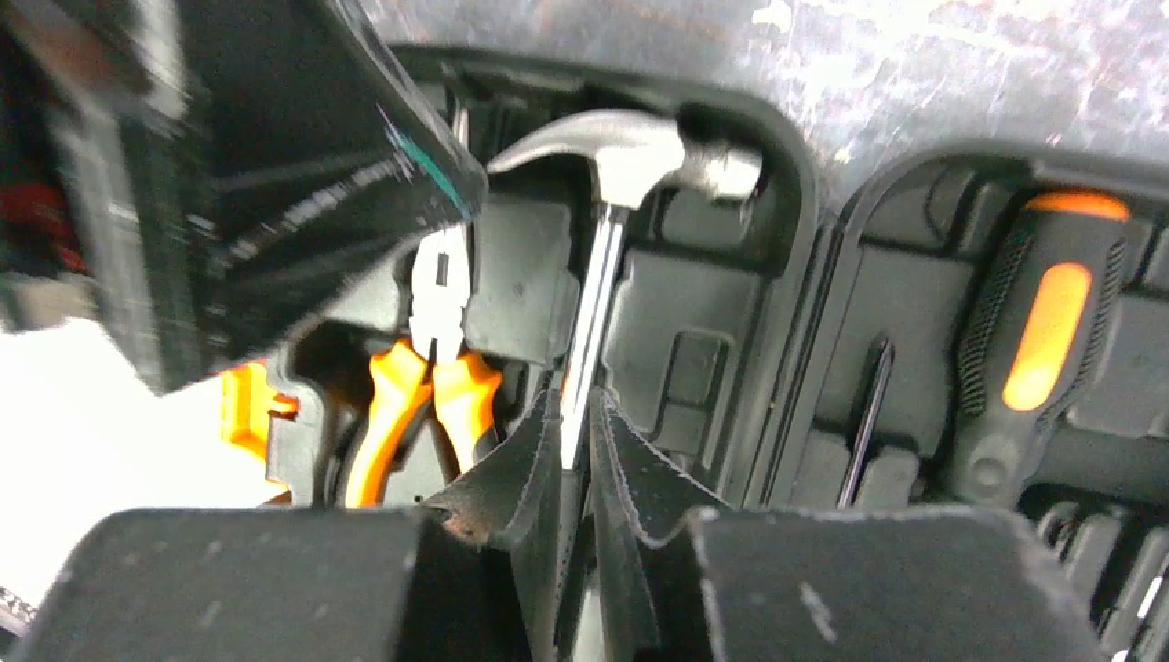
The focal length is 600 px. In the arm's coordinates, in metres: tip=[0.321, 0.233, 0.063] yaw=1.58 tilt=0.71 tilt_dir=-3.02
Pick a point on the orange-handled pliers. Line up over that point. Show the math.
Orange-handled pliers: at (465, 379)
Where the gripper would land: (587, 374)
Gap right in the picture: about -0.037 m
Gap up in the picture: about -0.003 m
Picture right, in the arm's axes = (cos(yaw), sin(yaw)) = (cos(1.58), sin(1.58)) = (-0.009, 1.000)
Picture up, in the arm's axes = (-sin(yaw), cos(yaw)) = (-1.000, -0.009)
Move = gap right * picture right + gap up * picture up = -0.037 * (-0.009, 1.000) + (-0.003) * (-1.000, -0.009) = (0.003, -0.037) m
Target = tip + move = (0.321, 0.233) + (0.003, -0.037) = (0.324, 0.196) m
Distance to move = sqrt(0.003^2 + (-0.037)^2) = 0.037 m
Lined up before moving (within 0.02 m)? 0.037 >= 0.02, so no
